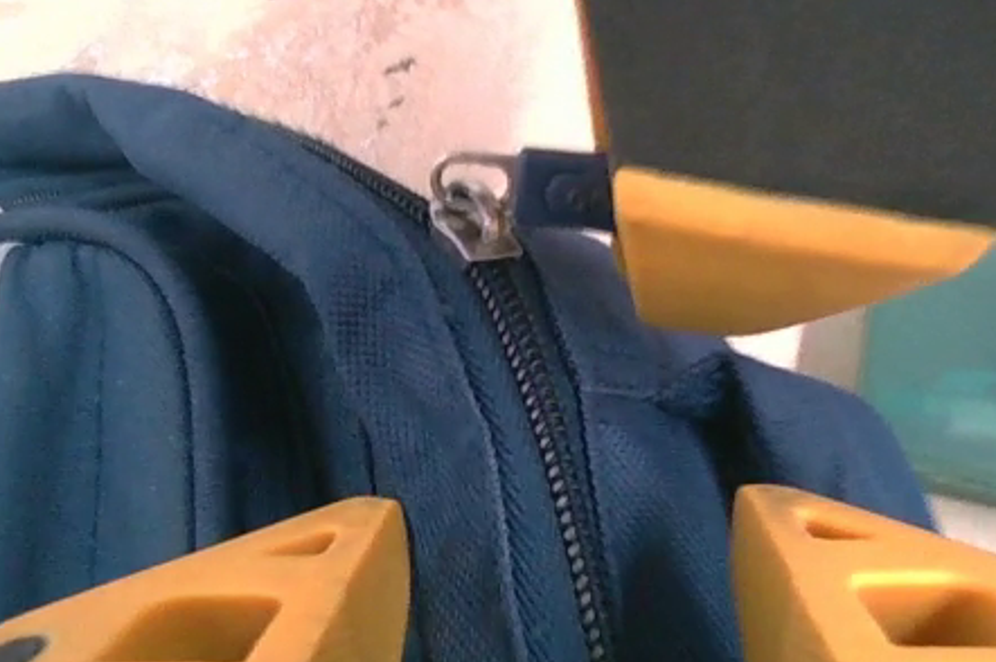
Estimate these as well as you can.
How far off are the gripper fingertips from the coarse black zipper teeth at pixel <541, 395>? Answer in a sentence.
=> Distance from the claw tips to the coarse black zipper teeth at pixel <541, 395> is estimated at 0.015 m.
